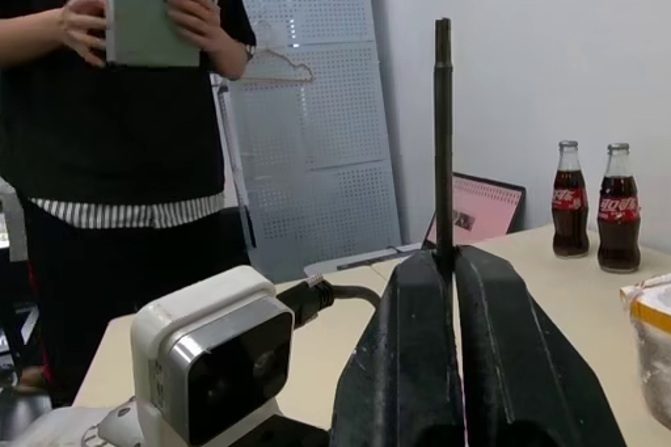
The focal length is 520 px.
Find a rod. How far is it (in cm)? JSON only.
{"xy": [443, 127], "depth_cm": 10.0}
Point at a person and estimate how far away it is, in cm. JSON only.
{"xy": [125, 100], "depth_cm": 87.7}
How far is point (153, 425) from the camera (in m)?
0.161
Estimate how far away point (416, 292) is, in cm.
7.7
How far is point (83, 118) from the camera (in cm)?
86.4
